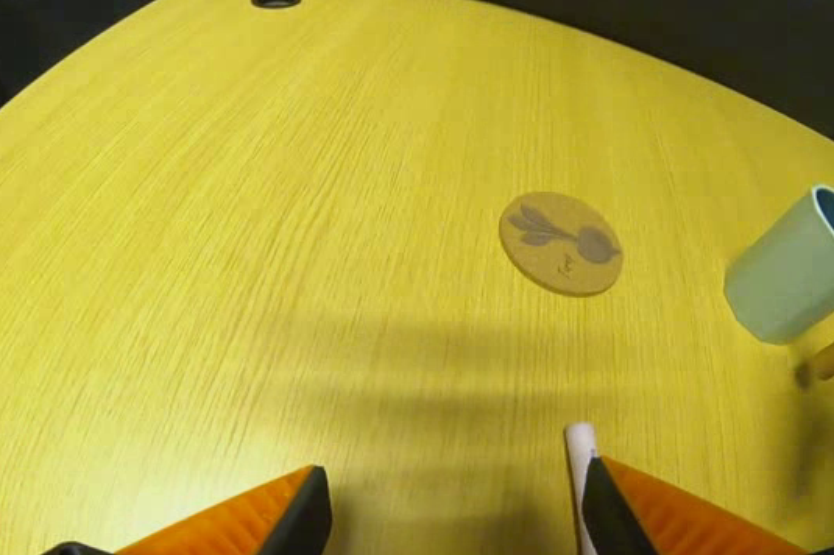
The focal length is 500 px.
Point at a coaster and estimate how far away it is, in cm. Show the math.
Pixel: (561, 243)
Edge pixels: (502, 214), (621, 273)
Size in the image = √((621 - 502)² + (273 - 214)²) = 133 px
Actual size ≈ 7.6 cm
Distance from the camera = focal length × actual size / size in the image = 500 × 7.6 / 133 = 28.6 cm
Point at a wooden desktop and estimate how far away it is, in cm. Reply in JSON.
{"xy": [214, 321], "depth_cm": 18.5}
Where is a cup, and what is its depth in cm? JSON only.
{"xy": [806, 261], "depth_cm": 23.8}
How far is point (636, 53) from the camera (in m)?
0.518
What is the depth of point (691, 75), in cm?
52.7
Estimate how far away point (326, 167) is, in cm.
25.8
